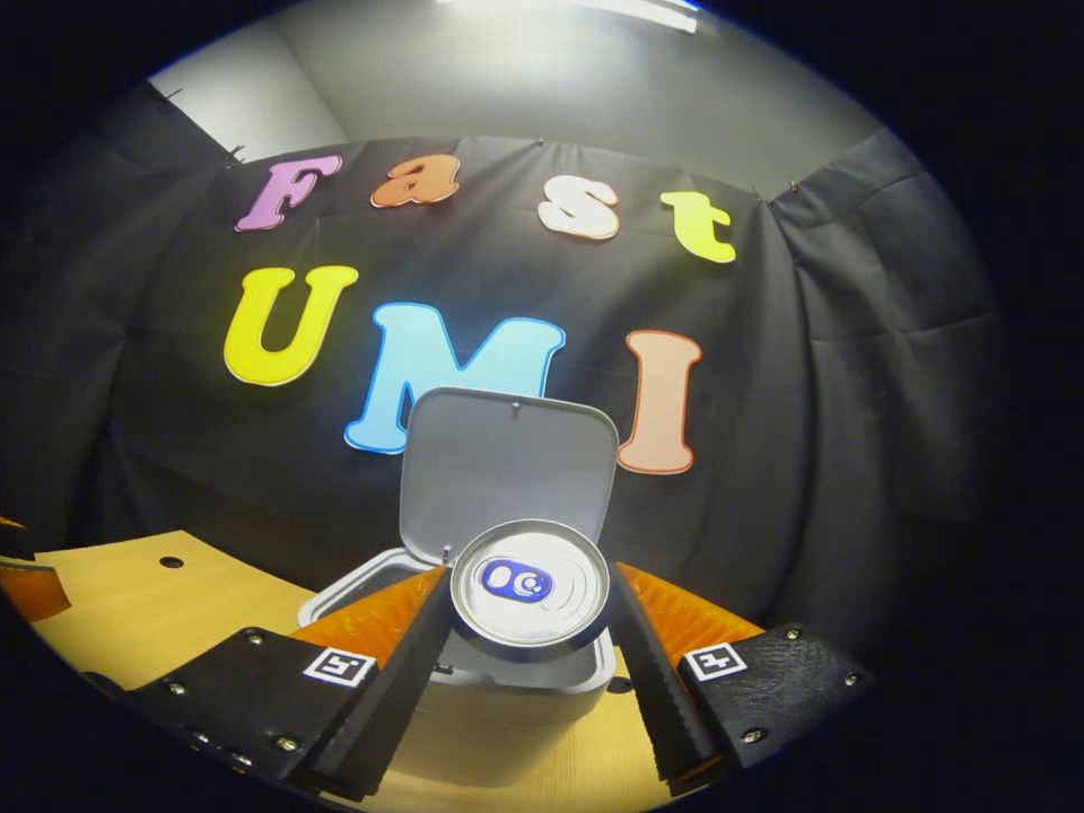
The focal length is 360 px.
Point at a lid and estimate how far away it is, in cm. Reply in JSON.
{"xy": [507, 453], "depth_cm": 30.9}
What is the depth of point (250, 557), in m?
0.485
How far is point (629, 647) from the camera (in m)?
0.094
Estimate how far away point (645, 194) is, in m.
0.684
